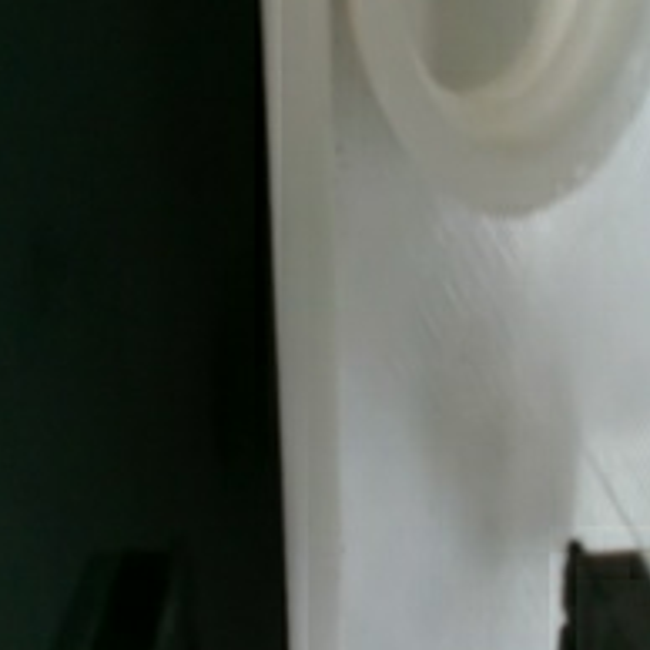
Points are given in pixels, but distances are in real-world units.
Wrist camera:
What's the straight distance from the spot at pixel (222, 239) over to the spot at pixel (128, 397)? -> Around 2.2 centimeters, point to point.
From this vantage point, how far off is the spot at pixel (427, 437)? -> 9.0 centimeters or so.
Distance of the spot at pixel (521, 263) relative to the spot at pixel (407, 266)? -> That's roughly 1.8 centimeters.
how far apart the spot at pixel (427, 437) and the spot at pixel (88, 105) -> 6.1 centimeters
